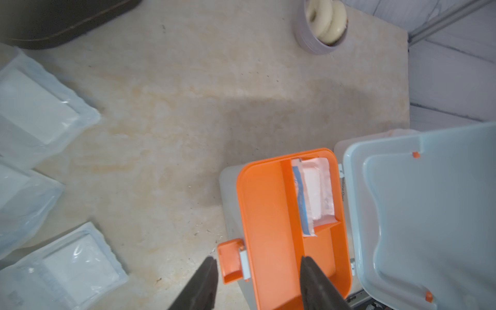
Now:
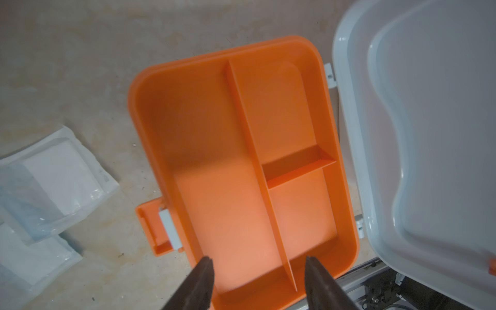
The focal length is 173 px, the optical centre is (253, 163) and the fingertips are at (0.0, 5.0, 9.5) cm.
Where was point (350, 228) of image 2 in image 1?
[347, 267]
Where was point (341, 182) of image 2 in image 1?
[343, 235]
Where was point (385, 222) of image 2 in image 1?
[368, 265]
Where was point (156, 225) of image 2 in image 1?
[229, 260]
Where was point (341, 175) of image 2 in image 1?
[344, 231]
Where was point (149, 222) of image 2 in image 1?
[223, 258]
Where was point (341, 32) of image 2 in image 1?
[348, 152]
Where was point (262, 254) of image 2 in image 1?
[291, 285]
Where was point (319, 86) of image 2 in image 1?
[335, 177]
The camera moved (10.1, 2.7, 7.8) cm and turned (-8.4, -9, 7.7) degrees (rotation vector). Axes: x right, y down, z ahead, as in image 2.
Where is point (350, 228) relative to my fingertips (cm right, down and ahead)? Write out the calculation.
Same point in image 1: (347, 267)
Lens distortion: small
Without the rotation = (347, 267) rotated by (8.4, 9, -7.7) degrees = (390, 229)
Disparity in x = 390 - 350 = 40 px
Pixels from centre = 390 - 253 = 137 px
Depth = (focal length · move right - pixels from centre · move ahead) / disparity = (173 · 10.1 - 137 · 7.8) / 40 = (1747.3 - 1068.6) / 40 = 678.7 / 40 = 17.0 cm
Right of the camera ≈ 9.5 cm
Down from the camera ≈ 5.9 cm
From the fingertips = (right, down, depth) - fingertips = (9.5, 5.9, 17.0) - (0.0, 5.0, 9.5) = (9.5, 0.9, 7.5) cm
Between the fingers? no
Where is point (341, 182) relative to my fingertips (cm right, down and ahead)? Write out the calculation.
Same point in image 1: (343, 235)
Lens distortion: small
Without the rotation = (343, 235) rotated by (8.4, 9, -7.7) degrees = (384, 198)
Disparity in x = 384 - 341 = 43 px
Pixels from centre = 384 - 253 = 131 px
Depth = (focal length · move right - pixels from centre · move ahead) / disparity = (173 · 10.1 - 131 · 7.8) / 43 = (1747.3 - 1021.8) / 43 = 725.5 / 43 = 16.9 cm
Right of the camera ≈ 8.5 cm
Down from the camera ≈ 1.7 cm
From the fingertips = (right, down, depth) - fingertips = (8.5, 1.7, 16.9) - (0.0, 5.0, 9.5) = (8.5, -3.3, 7.4) cm
Between the fingers? no
